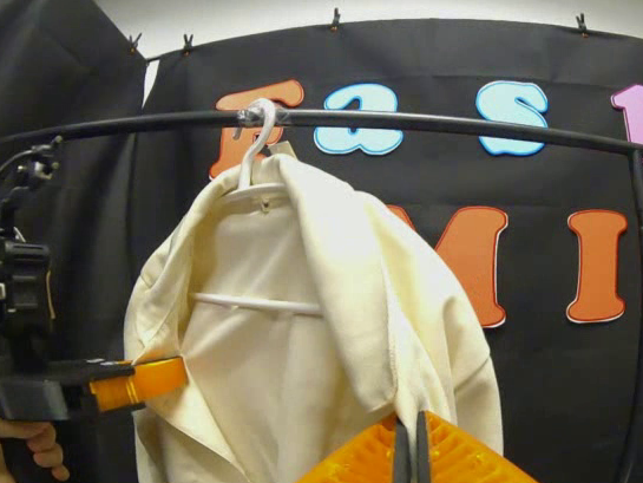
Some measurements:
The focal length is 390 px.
**i need the depth for the surface at (x=631, y=288)
[centimetres]**
72.0 centimetres

**Which one's nearer, the surface at (x=210, y=130) or the surface at (x=87, y=210)?**
the surface at (x=87, y=210)

**how far past the surface at (x=512, y=426) is the surface at (x=419, y=39), depth-wise
[centimetres]**
29.9 centimetres

